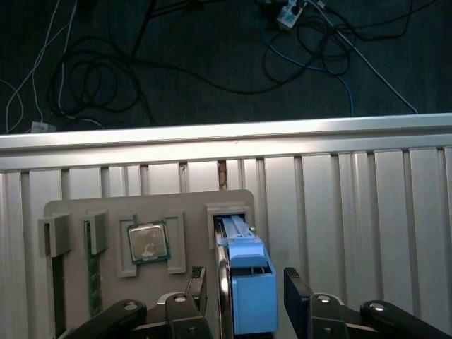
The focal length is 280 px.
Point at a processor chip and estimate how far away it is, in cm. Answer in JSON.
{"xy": [148, 236], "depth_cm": 26.3}
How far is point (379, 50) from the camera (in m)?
1.170
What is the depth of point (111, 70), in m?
1.108
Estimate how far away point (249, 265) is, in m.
0.135
